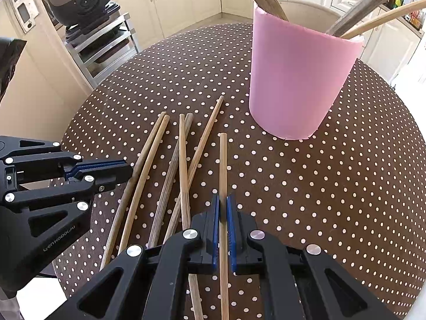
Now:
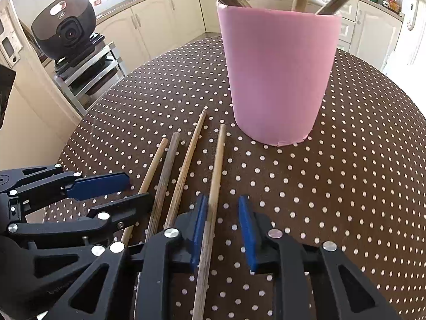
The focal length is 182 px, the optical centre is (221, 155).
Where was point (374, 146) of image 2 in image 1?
[370, 155]
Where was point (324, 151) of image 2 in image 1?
[325, 151]
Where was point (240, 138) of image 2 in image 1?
[252, 127]
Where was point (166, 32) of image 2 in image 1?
[181, 8]
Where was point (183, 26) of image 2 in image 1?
[199, 4]
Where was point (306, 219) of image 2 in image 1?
[302, 208]
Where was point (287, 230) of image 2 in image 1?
[284, 217]
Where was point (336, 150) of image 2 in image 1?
[335, 152]
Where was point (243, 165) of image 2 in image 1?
[253, 152]
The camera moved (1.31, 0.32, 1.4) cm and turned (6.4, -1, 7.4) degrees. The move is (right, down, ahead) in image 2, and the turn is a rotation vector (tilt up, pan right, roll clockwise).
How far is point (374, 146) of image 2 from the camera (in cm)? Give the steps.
Same point in image 1: (370, 155)
Lens distortion: too large to triangulate
Estimated depth ≈ 12.3 cm
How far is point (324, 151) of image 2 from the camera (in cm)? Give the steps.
Same point in image 1: (325, 151)
Lens distortion: too large to triangulate
Estimated depth ≈ 13.0 cm
